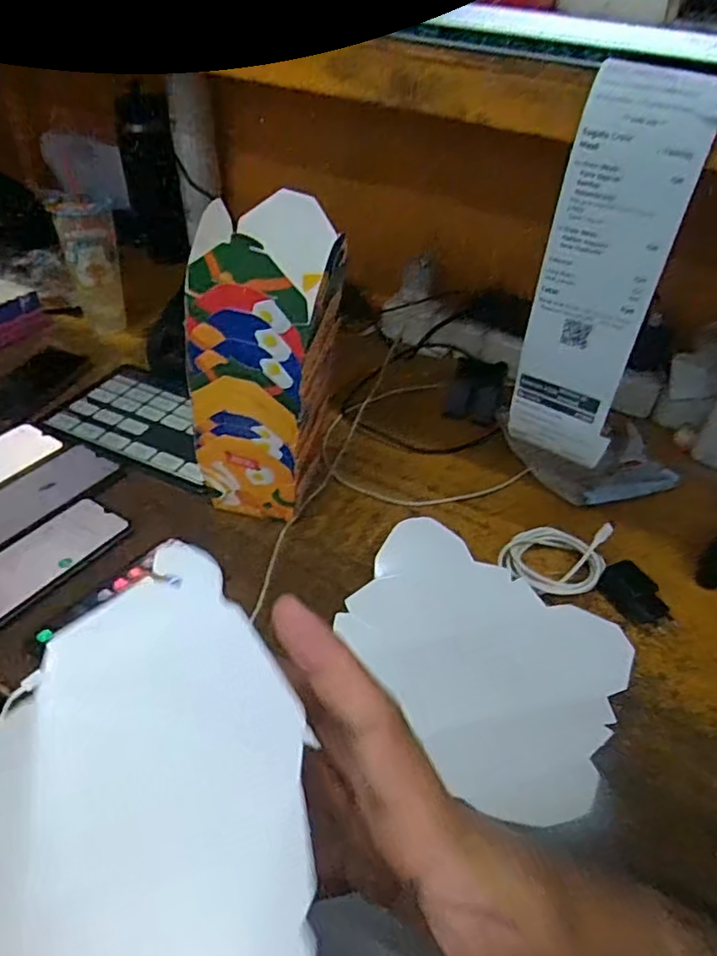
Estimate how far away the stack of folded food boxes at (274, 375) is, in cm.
58.0
